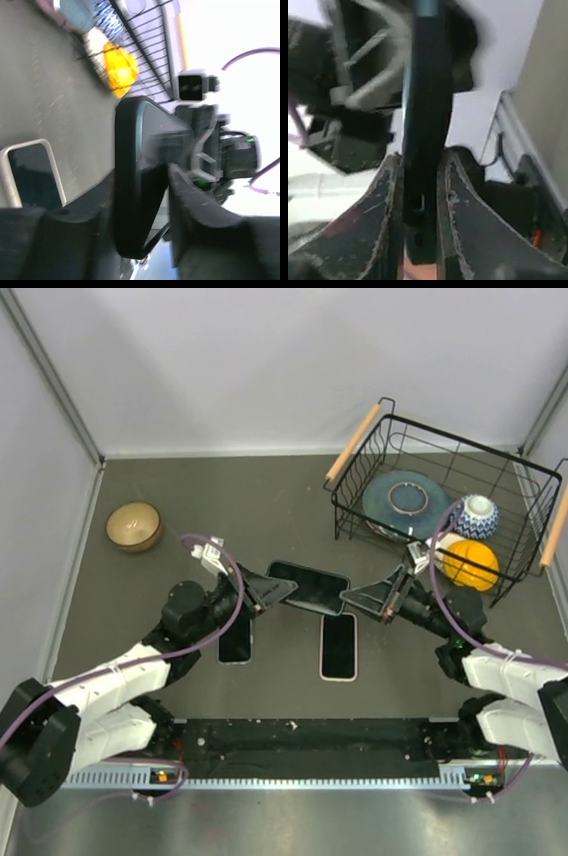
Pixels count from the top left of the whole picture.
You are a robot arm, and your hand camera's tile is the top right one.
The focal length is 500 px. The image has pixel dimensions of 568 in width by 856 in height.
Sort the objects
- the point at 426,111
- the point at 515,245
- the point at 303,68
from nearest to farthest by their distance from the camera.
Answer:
the point at 515,245
the point at 426,111
the point at 303,68

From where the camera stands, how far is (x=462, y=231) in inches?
3.53

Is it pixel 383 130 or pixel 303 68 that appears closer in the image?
pixel 303 68

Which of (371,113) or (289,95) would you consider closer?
(289,95)

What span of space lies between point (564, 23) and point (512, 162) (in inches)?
8.55

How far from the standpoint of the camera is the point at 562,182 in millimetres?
544

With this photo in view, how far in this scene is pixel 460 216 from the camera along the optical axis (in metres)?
0.097

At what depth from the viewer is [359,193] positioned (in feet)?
0.355

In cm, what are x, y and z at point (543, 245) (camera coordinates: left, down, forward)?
(-1.9, 1.7, 8.2)

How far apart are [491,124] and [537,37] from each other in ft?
0.648

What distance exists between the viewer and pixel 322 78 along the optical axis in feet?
1.200

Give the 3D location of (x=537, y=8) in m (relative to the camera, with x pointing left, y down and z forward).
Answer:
(-0.175, -0.212, 0.776)

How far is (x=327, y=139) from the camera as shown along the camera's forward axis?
41.6cm

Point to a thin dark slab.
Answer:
(423, 59)

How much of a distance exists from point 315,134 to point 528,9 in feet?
1.558

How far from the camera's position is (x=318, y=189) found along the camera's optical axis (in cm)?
54.0

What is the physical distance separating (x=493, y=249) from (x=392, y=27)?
0.184 meters

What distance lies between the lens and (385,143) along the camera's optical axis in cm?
41.7
